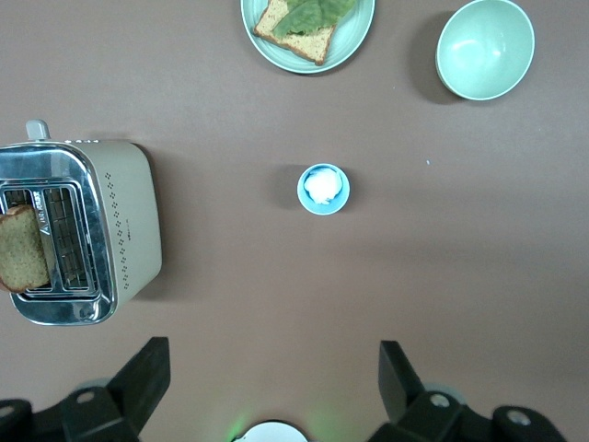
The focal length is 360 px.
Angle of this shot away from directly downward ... 13°
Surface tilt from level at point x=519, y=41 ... 50°
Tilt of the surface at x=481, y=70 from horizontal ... 11°
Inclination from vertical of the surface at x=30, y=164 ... 88°
